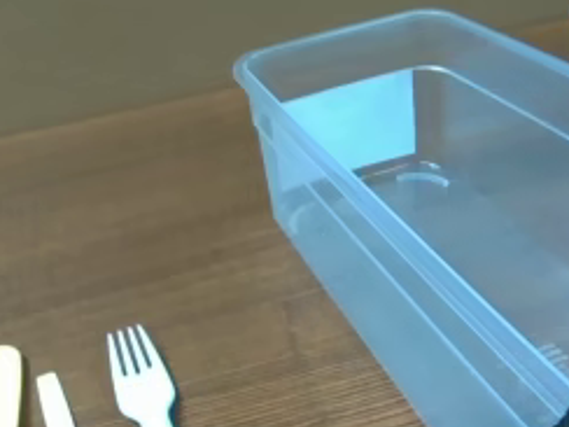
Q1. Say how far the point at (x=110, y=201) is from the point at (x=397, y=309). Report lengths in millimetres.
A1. 257 millimeters

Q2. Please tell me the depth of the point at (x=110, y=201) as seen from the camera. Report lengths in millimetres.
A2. 499 millimeters

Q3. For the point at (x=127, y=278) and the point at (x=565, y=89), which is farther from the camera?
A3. the point at (x=127, y=278)

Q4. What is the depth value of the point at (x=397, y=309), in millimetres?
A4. 303 millimeters

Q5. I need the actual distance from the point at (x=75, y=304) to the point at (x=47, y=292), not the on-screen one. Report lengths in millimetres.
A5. 23 millimeters

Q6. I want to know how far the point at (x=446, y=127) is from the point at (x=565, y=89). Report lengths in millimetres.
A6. 108 millimeters

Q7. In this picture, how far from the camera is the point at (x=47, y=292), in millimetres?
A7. 420 millimeters

